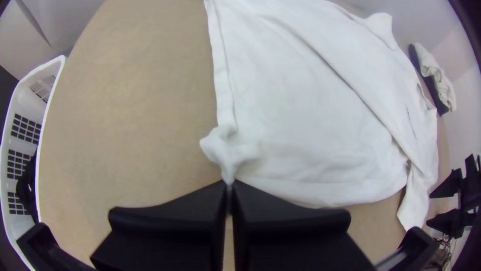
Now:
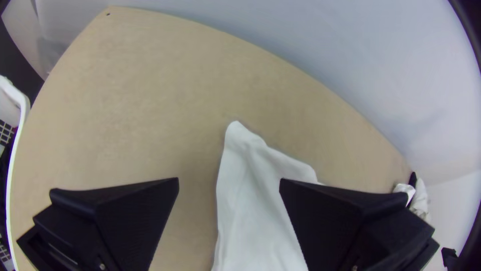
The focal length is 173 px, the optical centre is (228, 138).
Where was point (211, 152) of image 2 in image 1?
[196, 10]
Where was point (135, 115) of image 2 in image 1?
[148, 13]
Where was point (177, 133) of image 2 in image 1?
[174, 10]
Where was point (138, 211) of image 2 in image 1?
on the gripper
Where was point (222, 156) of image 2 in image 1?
[203, 9]
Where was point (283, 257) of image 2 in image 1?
[273, 45]
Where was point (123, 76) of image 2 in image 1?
[136, 7]
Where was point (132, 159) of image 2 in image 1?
[150, 26]
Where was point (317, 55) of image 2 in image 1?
out of view
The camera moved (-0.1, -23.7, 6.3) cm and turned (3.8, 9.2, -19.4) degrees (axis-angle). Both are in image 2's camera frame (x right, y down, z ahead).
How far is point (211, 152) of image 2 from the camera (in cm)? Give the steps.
Same point in image 1: (196, 10)
Lens distortion: too large to triangulate
Depth ≈ 18.5 cm
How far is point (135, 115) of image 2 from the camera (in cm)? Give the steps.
Same point in image 1: (148, 13)
Lens distortion: too large to triangulate
Depth ≈ 17.0 cm
